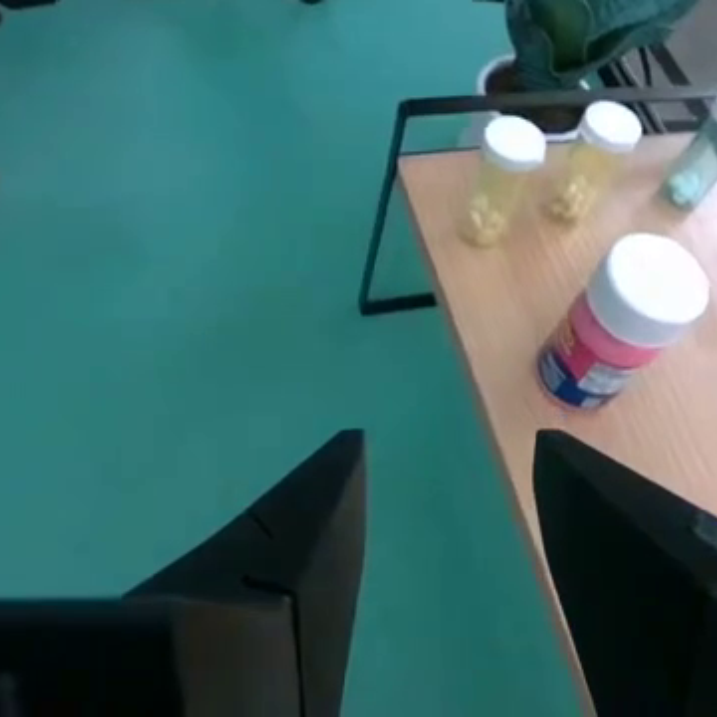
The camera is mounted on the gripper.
### What's the depth to the yellowish bottle located at [610, 136]?
About 281 mm.

### how wide the yellowish bottle located at [610, 136] is?
About 23 mm.

